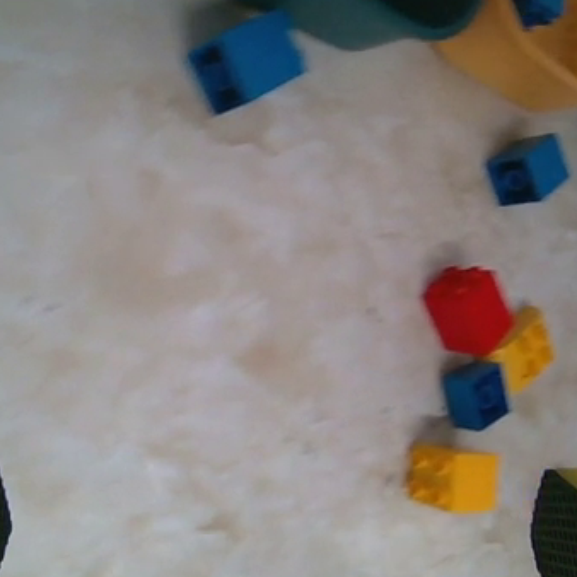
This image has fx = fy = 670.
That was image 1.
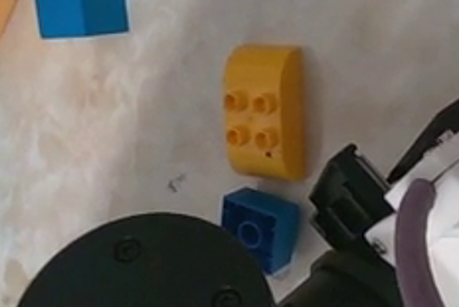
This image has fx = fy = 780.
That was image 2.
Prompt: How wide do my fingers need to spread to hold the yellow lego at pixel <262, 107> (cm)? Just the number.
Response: 3.8

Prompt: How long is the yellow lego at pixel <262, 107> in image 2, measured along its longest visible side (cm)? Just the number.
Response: 6.0

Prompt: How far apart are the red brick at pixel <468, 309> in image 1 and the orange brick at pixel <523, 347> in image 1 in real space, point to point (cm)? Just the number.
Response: 7.2

